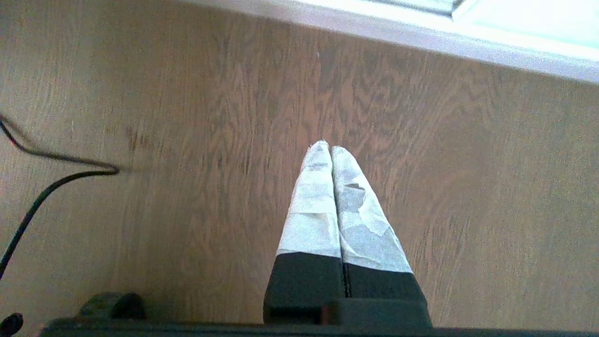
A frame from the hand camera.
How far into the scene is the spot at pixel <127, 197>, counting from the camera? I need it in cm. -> approx. 55.7 cm
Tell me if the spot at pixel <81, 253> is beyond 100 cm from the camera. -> nope
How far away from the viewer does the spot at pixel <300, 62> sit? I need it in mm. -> approx. 537 mm
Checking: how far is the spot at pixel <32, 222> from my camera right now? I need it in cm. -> approx. 56.2 cm
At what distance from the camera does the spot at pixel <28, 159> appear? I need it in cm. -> approx. 55.2 cm
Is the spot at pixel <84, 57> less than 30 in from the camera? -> yep
